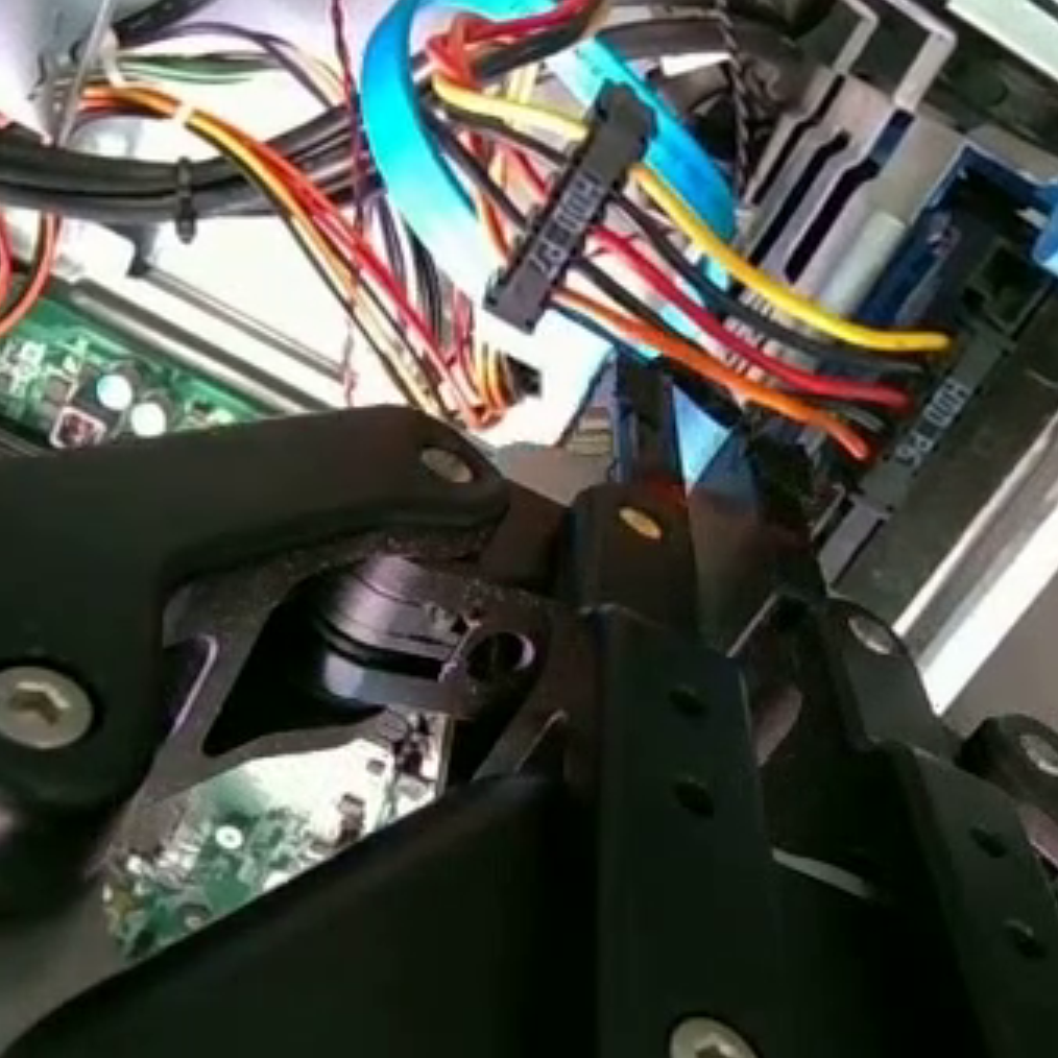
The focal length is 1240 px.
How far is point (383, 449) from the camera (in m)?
0.11
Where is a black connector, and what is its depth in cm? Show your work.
Location: (624, 120)
Opposite edges: (511, 324), (638, 98)
Span in pixels = √((638 − 511)² + (324 − 98)²) = 259 px
Actual span ≈ 2.6 cm
Depth = focal length × actual span / span in pixels = 1240 × 2.6 / 259 = 12.4 cm
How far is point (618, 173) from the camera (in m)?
0.13
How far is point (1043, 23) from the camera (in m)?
0.12
